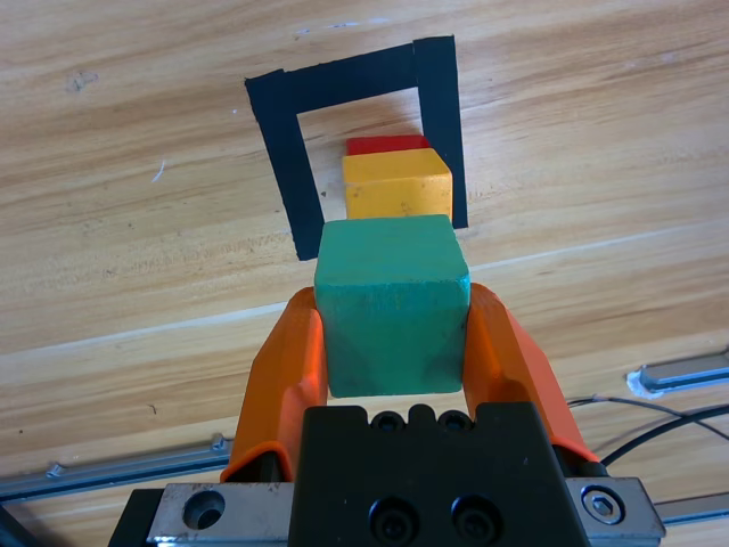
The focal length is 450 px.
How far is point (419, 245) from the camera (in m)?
0.137
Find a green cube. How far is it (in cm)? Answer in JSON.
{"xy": [391, 301], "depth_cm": 12.5}
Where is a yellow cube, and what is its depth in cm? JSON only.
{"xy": [396, 184], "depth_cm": 16.5}
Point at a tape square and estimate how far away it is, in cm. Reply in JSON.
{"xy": [276, 147], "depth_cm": 23.4}
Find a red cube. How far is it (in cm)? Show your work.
Pixel: (386, 143)
Edges: (347, 146), (427, 141)
Size in the image = √((427 - 347)² + (146 - 141)²) = 80 px
Real size ≈ 4.1 cm
Depth = focal length × real size / size in the image = 450 × 4.1 / 80 = 23.1 cm
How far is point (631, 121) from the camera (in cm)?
23.6
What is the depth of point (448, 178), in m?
0.166
